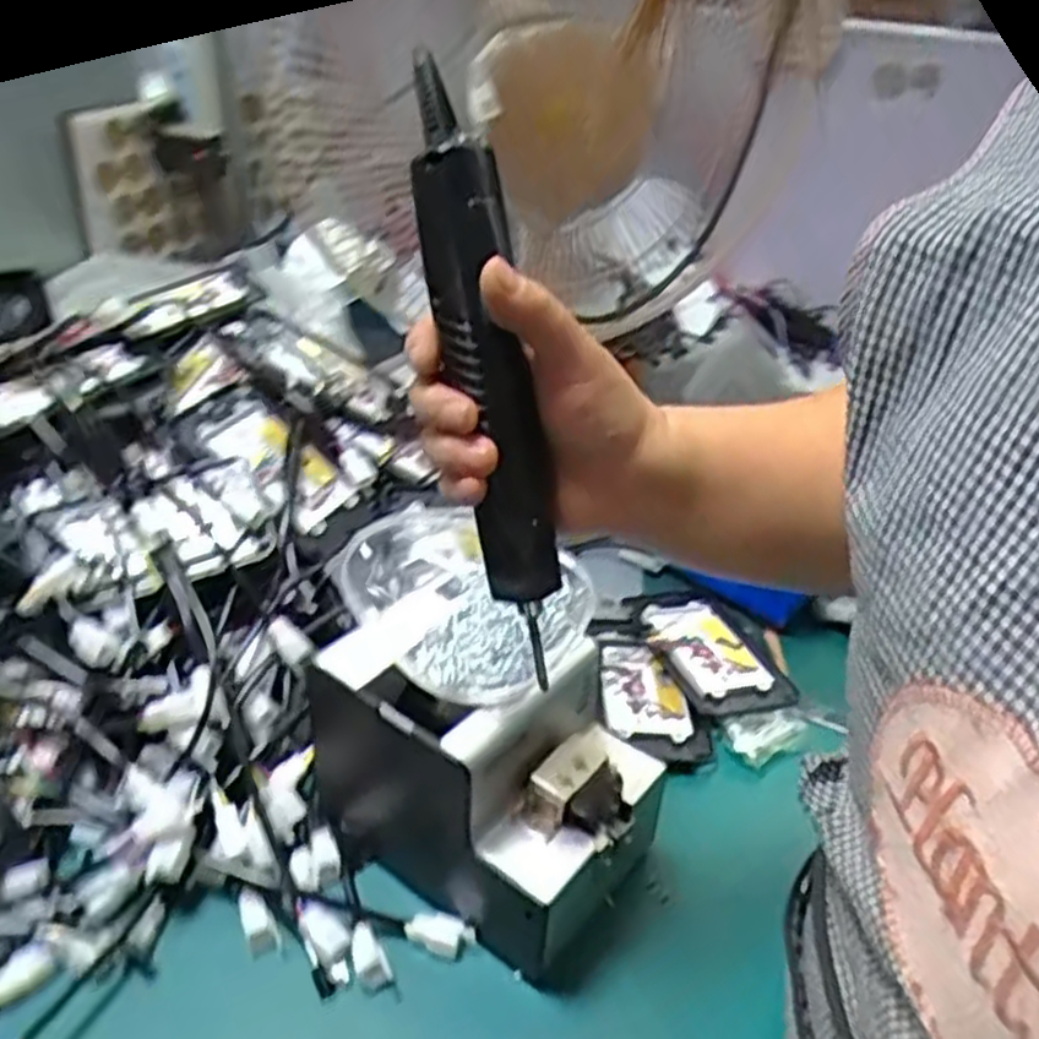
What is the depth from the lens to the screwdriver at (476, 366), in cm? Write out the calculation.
Edge pixels: (428, 51), (544, 690)
True size parallel to the image plane ≈ 28.0 cm
Apparent size = sqrt((544 - 428)^2 + (690 - 51)^2) = 649 px
Focal length ≈ 950 px
Distance = focal length * true size / apparent size = 950 * 28.0 / 649 = 41.0 cm
